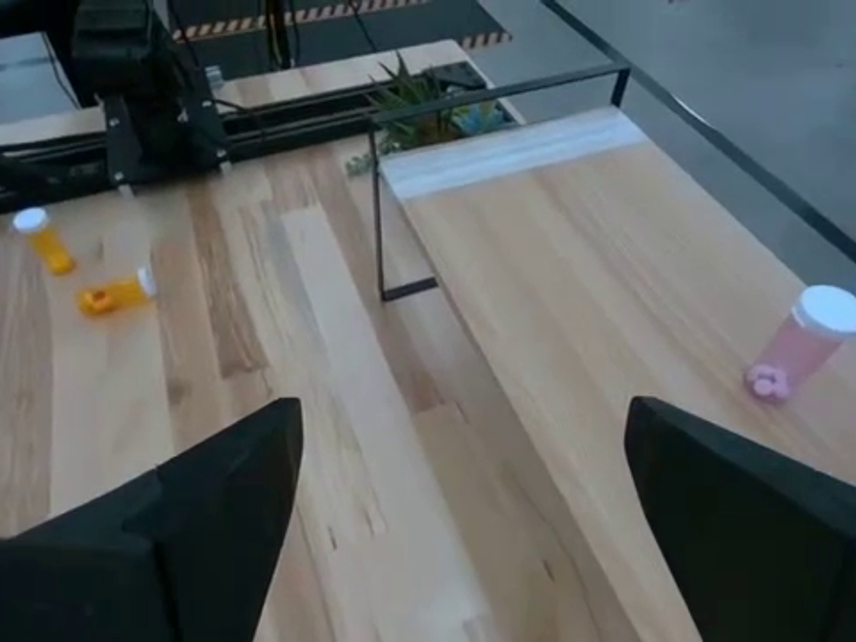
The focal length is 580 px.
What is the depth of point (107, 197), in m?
0.619
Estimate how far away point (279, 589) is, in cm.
36.7
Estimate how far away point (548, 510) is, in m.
0.399
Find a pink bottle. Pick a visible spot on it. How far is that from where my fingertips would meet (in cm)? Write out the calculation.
Where the fingertips would meet: pixel (468, 422), depth ≈ 10.9 cm
Pink bottle: pixel (826, 320), depth ≈ 23.9 cm
Ahead = object depth - fingertip depth = 23.9 - 10.9 = 13.0 cm
Right of the fingertips ≈ 16.3 cm
Down from the fingertips ≈ -2.0 cm
Distance = √(ahead² + right² + down²) = √(13.0² + 16.3² + (-2.0)²) = 20.9 cm
